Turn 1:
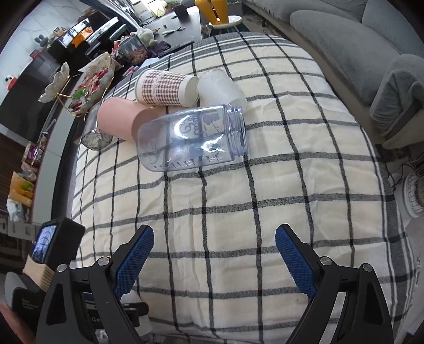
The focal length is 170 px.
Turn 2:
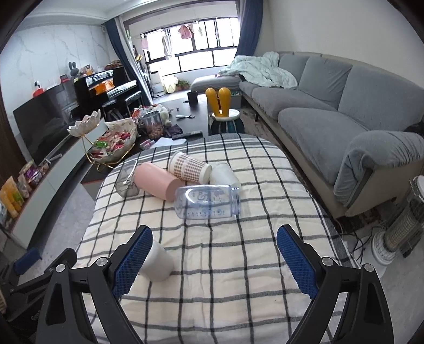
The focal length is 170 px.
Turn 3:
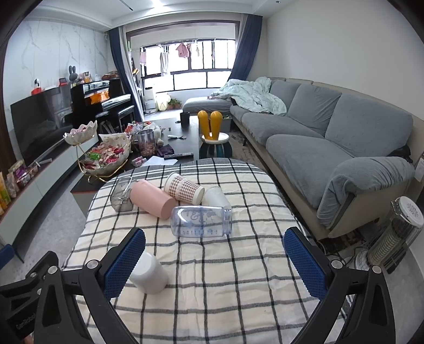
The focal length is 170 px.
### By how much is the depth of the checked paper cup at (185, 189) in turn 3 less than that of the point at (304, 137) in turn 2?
36.0 centimetres

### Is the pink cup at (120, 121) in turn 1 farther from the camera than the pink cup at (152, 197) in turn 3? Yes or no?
No

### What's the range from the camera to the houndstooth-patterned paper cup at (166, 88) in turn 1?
22.2 centimetres

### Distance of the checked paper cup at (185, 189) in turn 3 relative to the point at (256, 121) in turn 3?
124.8 centimetres

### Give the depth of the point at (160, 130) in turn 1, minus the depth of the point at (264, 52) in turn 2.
-242.5 centimetres

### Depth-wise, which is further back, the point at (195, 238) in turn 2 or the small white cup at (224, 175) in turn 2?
The small white cup at (224, 175) in turn 2

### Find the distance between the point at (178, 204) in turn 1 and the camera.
20.7 centimetres

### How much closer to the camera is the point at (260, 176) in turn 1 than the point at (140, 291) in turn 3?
4.4 centimetres

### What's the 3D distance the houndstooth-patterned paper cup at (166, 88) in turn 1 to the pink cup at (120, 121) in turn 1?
8.5 centimetres

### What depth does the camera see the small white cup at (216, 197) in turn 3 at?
39.9 centimetres

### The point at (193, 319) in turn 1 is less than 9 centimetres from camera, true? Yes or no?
No

